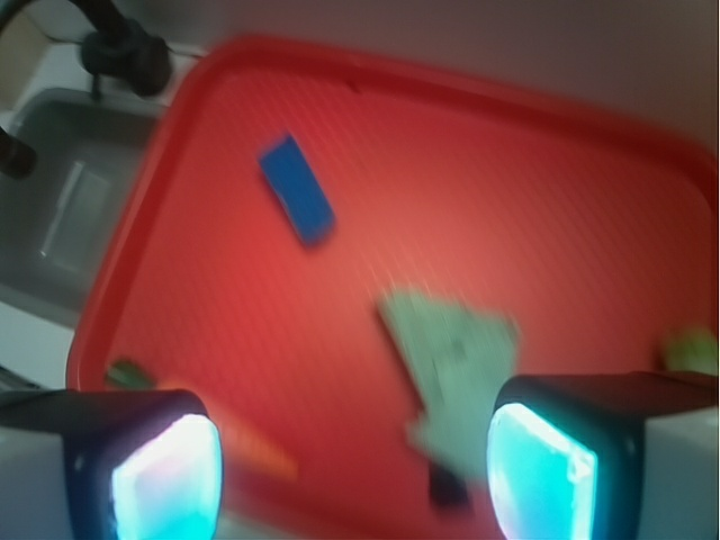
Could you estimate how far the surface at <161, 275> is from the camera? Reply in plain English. The depth at the surface at <161, 275> is 25.9 centimetres.
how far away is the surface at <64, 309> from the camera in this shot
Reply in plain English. The distance from the camera to the surface at <64, 309> is 27.5 centimetres.
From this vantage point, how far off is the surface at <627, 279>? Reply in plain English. In this image, the depth of the surface at <627, 279> is roughly 23.4 centimetres.
